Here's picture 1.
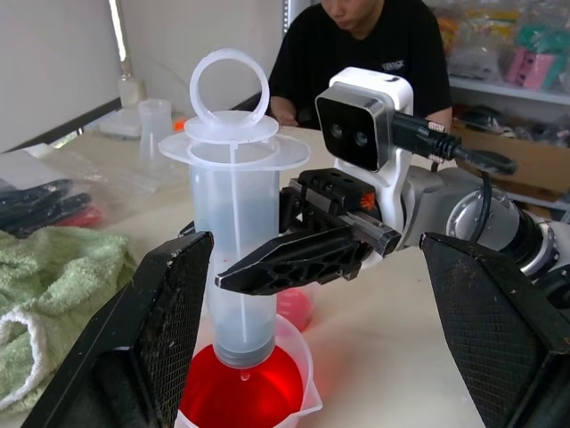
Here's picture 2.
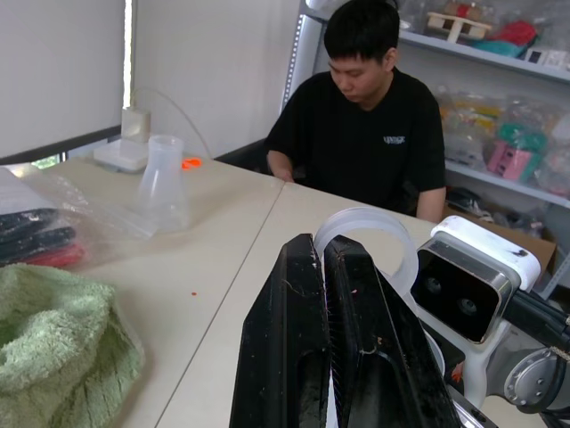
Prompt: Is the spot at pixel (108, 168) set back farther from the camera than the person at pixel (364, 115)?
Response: no

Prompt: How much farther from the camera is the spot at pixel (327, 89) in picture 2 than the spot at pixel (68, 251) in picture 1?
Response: 64.2 centimeters

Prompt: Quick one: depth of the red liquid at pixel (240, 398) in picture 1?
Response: 28.0 centimeters

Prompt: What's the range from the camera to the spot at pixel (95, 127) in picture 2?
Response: 95.2 centimeters

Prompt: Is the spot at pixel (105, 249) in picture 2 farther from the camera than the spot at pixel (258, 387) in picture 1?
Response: yes

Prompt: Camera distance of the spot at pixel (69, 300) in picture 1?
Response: 31.3 centimeters

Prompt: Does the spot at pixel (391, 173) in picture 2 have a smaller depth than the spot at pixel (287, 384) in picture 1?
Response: no

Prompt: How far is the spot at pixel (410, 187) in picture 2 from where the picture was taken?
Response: 111.4 centimeters

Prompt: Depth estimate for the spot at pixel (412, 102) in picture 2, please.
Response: 99.1 centimeters

